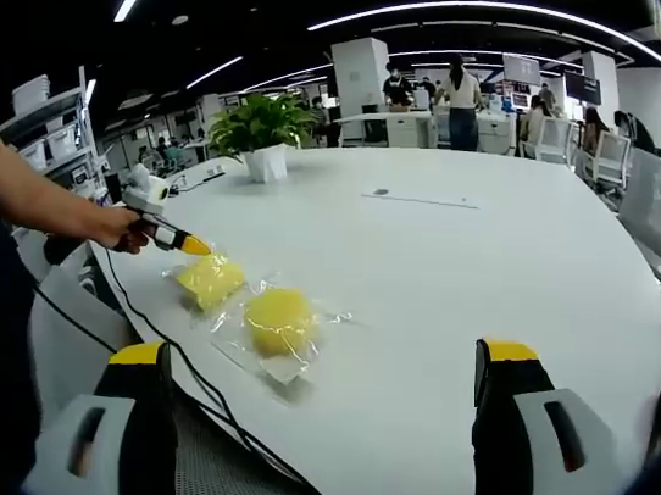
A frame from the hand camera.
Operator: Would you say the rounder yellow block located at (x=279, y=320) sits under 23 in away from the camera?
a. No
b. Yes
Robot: b.
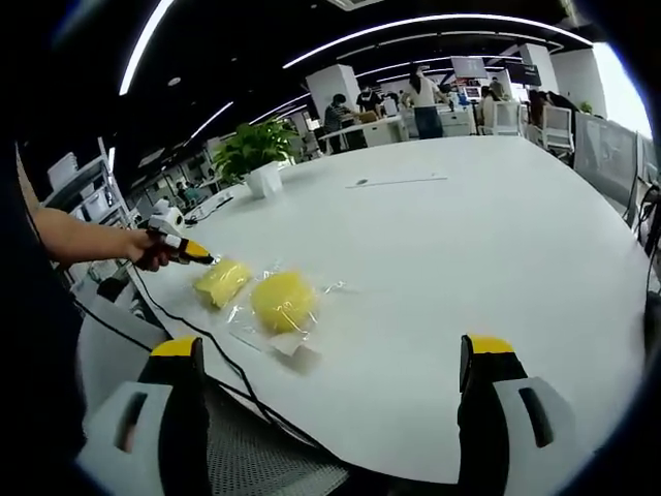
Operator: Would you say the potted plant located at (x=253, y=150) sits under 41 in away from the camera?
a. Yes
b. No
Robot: a.
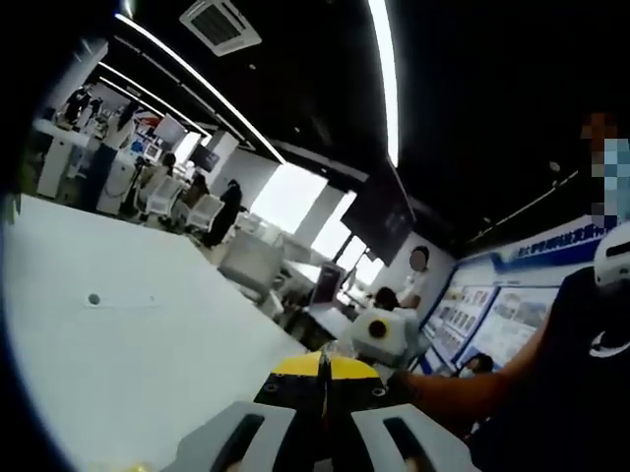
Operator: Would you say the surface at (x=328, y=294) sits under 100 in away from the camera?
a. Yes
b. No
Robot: a.
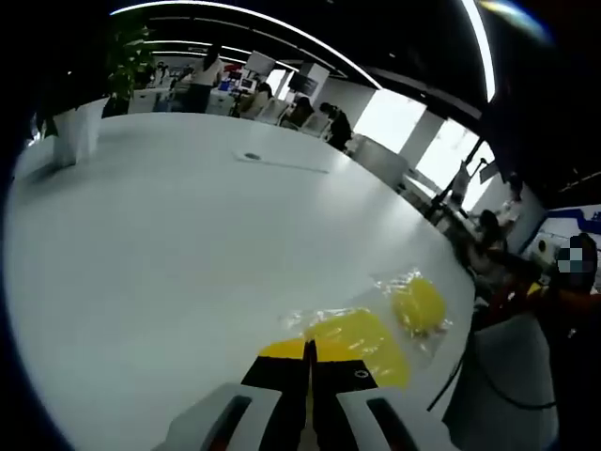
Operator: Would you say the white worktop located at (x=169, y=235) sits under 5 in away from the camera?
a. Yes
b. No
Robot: b.
